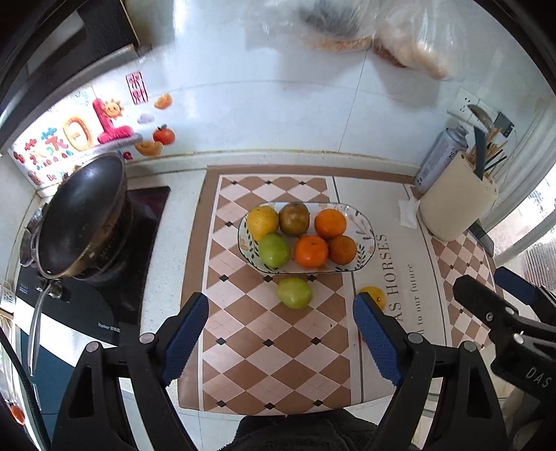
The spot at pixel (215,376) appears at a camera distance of 0.296 metres.
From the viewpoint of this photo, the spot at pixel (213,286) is 0.377 metres away.
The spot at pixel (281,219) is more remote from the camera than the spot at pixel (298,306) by 0.057 metres.
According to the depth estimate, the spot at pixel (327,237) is 0.402 metres from the camera.
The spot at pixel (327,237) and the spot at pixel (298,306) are 0.145 metres apart.
